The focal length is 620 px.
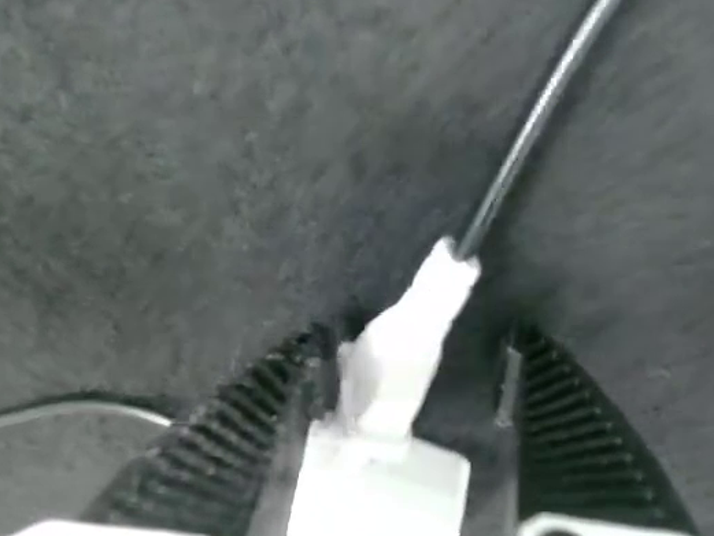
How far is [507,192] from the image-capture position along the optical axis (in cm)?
10.5

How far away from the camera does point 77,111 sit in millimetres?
108

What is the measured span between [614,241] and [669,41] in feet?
0.112

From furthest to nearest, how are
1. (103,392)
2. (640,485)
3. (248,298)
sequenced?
(103,392)
(248,298)
(640,485)

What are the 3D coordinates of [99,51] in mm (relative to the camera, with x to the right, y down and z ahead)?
(-41, -35, 101)

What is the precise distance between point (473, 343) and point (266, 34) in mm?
70

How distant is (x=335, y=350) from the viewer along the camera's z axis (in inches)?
4.89

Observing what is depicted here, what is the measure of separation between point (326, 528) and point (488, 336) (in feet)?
0.167

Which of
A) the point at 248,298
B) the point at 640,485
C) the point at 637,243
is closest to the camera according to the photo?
the point at 640,485

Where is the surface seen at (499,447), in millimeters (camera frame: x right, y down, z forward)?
(33, 41, 143)

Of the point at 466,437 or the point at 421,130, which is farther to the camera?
the point at 466,437

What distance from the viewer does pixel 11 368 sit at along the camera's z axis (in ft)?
0.504

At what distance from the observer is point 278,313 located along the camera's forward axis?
129 millimetres

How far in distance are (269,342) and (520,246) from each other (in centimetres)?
5.7

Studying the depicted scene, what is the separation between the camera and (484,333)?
124 mm

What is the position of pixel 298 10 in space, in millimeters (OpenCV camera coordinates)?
(-9, -38, 92)

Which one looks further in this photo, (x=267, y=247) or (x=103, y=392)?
(x=103, y=392)

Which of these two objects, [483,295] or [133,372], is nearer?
[483,295]

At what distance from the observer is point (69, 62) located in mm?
103

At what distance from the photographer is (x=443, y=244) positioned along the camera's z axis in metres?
0.112

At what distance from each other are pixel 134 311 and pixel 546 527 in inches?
3.71

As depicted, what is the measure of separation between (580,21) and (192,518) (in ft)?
0.283

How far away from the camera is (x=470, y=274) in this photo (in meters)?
0.111
